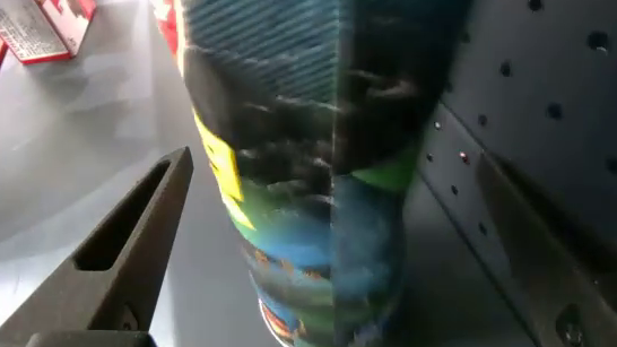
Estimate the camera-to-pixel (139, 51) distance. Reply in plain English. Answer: 33.0 cm or so.
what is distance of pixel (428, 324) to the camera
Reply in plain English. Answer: It's 16.7 cm away.
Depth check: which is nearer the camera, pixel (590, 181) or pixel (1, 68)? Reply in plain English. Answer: It's pixel (590, 181).
